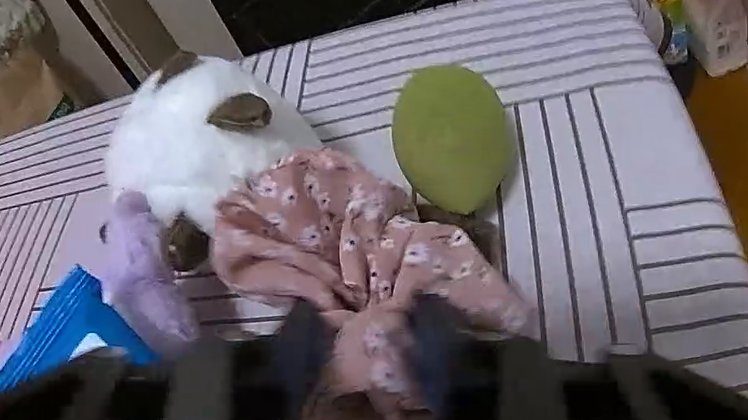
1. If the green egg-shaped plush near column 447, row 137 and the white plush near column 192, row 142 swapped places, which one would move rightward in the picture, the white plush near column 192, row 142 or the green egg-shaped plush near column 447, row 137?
the white plush
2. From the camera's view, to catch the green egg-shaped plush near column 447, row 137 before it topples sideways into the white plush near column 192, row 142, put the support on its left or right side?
left
